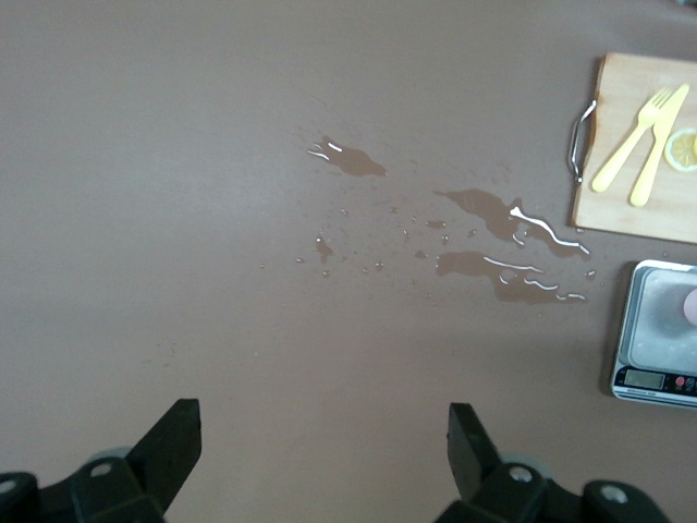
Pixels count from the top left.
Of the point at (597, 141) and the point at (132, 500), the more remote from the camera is the point at (597, 141).
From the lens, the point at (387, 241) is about 61.5 centimetres away.
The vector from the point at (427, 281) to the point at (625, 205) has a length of 29.5 centimetres.
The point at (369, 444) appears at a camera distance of 64.4 centimetres.
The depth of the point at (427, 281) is 61.9 centimetres.
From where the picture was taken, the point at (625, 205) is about 58.5 centimetres away.
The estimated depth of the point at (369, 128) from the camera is 60.1 centimetres.
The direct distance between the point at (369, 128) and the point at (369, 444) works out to 47.1 centimetres.
